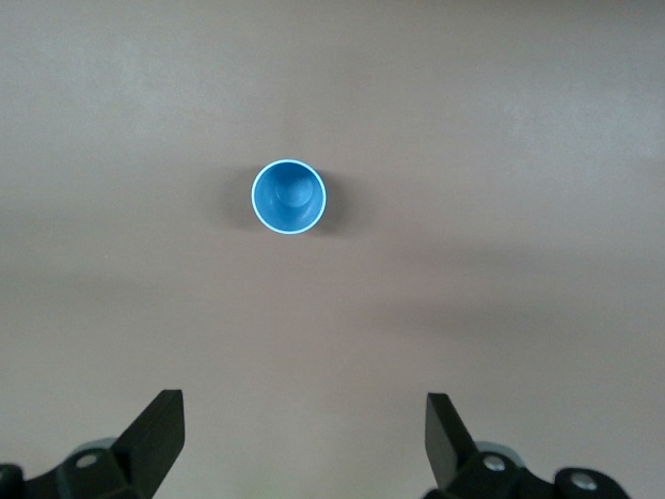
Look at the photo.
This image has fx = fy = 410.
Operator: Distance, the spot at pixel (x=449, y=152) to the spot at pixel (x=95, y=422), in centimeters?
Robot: 64.1
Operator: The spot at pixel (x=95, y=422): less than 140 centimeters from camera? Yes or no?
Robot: yes
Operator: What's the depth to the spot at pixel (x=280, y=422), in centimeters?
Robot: 61.7
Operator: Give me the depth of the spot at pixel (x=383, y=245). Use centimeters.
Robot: 55.6
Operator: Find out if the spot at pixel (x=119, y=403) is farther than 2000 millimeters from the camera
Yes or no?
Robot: no
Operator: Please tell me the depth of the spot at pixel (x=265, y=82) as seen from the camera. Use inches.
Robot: 20.0
